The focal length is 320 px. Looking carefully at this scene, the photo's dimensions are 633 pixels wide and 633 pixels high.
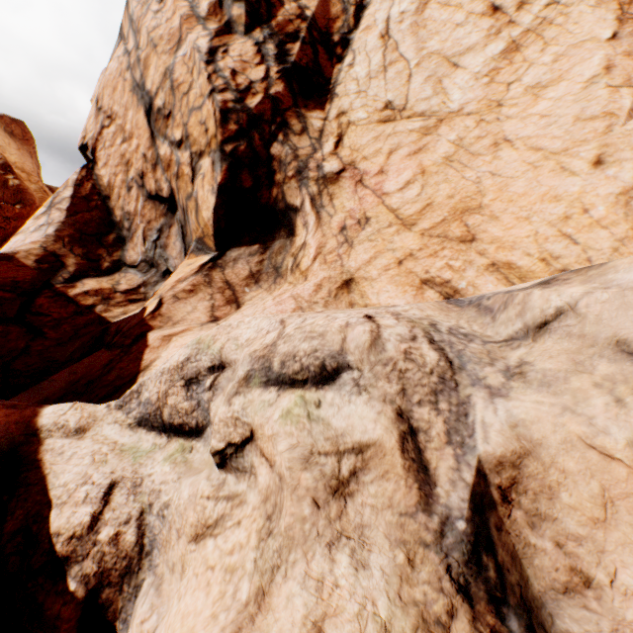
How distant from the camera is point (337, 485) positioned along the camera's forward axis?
247 centimetres

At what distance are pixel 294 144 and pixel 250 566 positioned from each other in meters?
11.9

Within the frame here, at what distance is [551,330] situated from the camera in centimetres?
231

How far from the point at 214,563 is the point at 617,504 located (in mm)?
2951

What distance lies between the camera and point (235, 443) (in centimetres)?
357

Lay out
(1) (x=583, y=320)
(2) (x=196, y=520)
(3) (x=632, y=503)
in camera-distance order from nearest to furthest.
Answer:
(3) (x=632, y=503)
(1) (x=583, y=320)
(2) (x=196, y=520)

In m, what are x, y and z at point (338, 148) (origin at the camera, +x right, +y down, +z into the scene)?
(0.78, -5.86, 11.06)

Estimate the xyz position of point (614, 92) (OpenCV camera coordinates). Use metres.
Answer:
(7.06, -5.31, 7.50)

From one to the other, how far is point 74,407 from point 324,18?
1655 cm

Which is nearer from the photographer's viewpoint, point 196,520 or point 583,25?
point 196,520

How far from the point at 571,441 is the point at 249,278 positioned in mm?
10067

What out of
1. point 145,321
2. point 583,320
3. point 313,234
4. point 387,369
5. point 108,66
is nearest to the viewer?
point 583,320

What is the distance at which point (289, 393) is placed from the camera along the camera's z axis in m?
3.12

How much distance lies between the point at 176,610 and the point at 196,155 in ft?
44.1

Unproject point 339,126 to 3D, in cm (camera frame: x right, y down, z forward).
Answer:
(85, -699, 1162)

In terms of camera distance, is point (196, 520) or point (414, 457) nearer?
point (414, 457)

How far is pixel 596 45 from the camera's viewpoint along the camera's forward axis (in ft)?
27.7

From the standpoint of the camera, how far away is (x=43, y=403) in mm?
7578

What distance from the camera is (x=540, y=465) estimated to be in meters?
1.97

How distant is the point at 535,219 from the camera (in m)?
7.21

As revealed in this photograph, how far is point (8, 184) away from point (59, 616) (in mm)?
48279

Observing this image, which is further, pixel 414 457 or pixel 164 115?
pixel 164 115

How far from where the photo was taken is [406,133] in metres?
10.4
